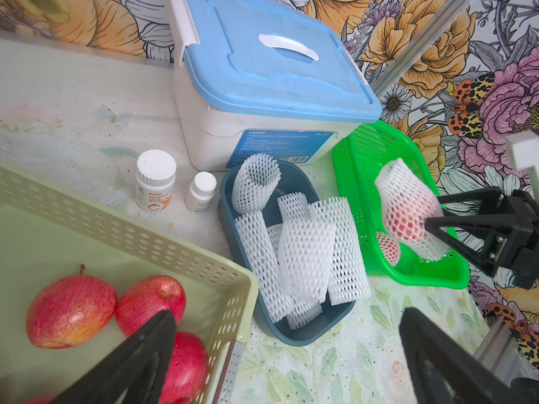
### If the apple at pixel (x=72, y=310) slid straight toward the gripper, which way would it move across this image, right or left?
right

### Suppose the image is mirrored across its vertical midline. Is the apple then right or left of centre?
right

